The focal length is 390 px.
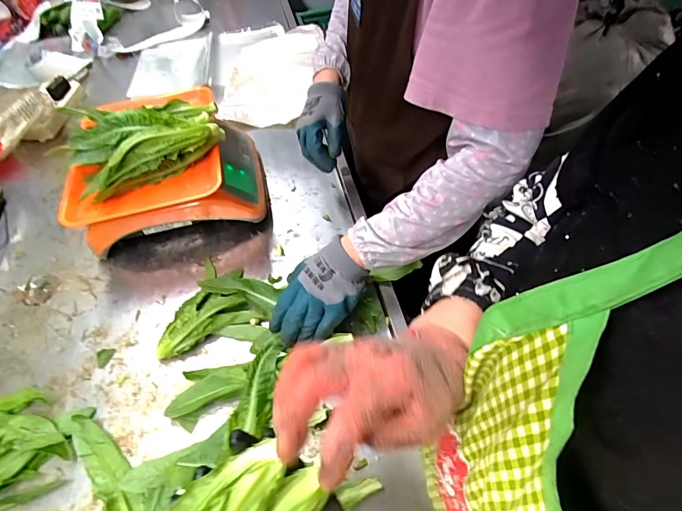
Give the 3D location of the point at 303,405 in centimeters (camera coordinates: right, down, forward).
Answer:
(-2.3, 9.5, 24.6)

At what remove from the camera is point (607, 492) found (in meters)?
0.17

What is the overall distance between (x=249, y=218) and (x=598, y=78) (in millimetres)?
954

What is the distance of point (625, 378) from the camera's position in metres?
0.17

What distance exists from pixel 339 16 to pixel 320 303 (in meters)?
0.48

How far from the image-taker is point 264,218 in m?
0.67

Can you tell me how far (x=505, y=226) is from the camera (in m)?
0.38

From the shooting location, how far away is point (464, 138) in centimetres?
44.0

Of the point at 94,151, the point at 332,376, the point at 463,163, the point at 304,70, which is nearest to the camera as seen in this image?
the point at 332,376

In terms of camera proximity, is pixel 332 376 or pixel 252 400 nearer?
pixel 332 376

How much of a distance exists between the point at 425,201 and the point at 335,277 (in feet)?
0.49

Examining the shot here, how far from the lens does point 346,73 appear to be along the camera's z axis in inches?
25.22

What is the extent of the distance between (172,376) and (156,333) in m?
0.07

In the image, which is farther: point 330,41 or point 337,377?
point 330,41

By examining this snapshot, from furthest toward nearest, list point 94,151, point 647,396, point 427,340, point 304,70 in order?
point 304,70 → point 94,151 → point 427,340 → point 647,396

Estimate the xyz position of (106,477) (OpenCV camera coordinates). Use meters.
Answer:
(-0.280, 0.266, 0.464)

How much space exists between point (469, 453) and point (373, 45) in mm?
477

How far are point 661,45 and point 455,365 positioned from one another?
3.864 feet

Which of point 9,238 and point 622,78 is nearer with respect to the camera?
point 9,238

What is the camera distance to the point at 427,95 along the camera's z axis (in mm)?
437

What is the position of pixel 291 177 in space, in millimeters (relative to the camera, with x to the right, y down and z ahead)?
(-94, -149, 745)

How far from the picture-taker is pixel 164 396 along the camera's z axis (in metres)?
0.52

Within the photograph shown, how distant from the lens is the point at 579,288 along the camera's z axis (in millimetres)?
200
